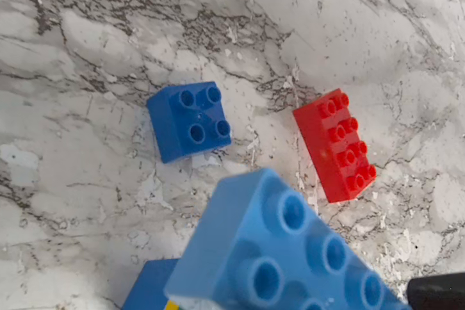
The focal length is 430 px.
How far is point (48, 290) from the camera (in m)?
0.174
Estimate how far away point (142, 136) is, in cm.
21.2
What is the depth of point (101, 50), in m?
0.207
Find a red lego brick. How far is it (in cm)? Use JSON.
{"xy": [327, 125], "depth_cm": 27.4}
